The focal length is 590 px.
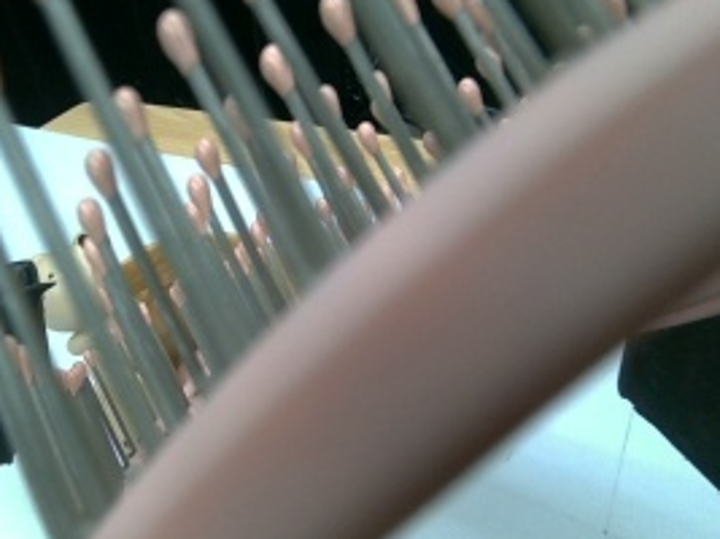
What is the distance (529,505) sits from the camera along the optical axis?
196 millimetres

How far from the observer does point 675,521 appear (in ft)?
0.62

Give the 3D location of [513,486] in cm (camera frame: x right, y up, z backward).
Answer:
(5.0, -7.2, -20.2)

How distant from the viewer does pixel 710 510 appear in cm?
19.2

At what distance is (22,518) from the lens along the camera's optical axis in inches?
7.86

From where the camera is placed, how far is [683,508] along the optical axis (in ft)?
0.63

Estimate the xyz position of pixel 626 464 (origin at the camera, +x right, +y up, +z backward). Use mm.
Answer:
(87, -65, -205)

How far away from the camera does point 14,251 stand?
330 mm

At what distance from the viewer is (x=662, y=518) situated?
191mm

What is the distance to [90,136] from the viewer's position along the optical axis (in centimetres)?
46.5

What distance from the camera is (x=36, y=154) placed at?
0.43 meters
